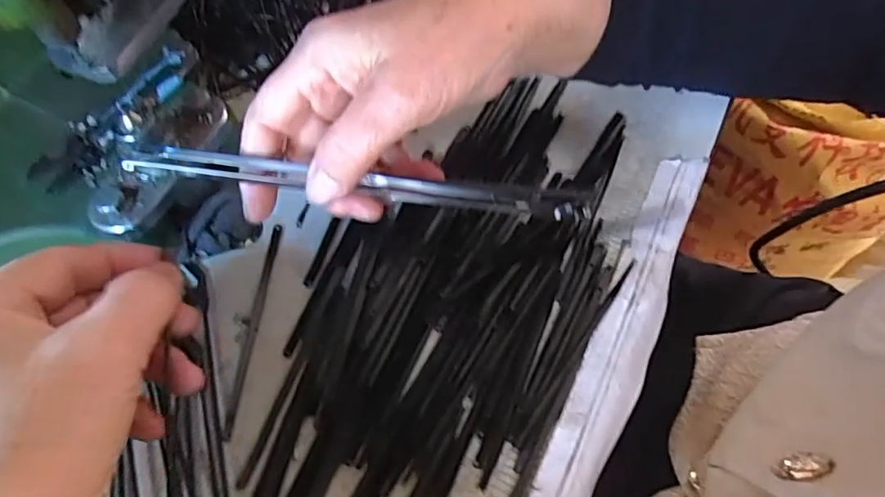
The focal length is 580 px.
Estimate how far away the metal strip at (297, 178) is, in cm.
24.0
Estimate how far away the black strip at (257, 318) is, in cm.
26.1
